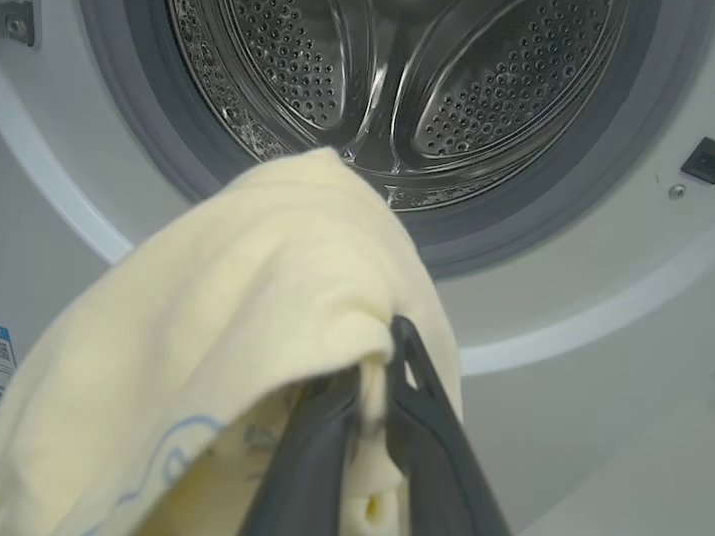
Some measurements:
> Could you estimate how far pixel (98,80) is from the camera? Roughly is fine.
12 in
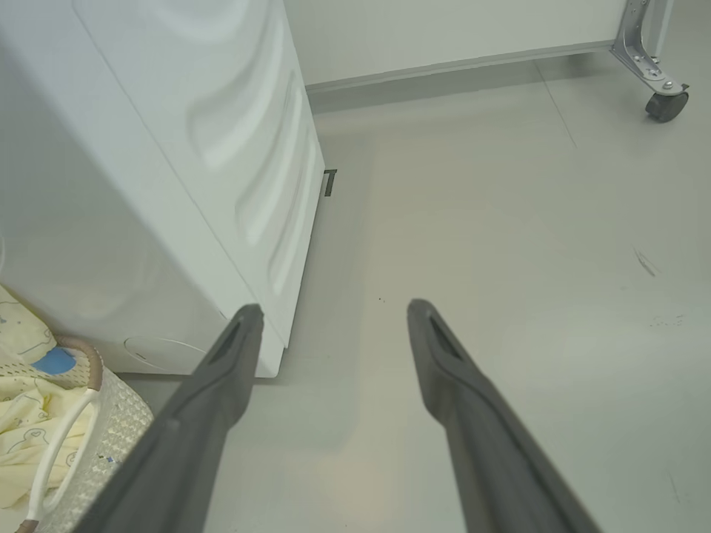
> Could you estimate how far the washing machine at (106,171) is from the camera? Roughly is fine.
8 in
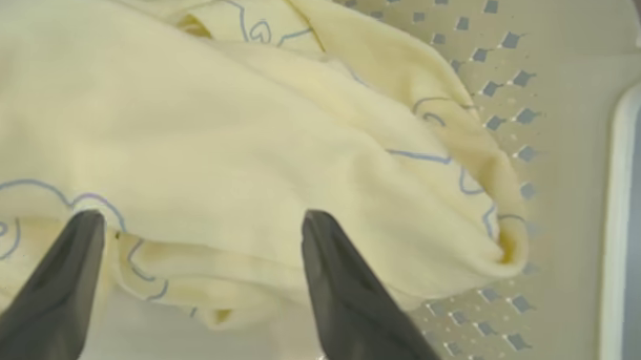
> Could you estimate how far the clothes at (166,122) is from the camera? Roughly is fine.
6 in
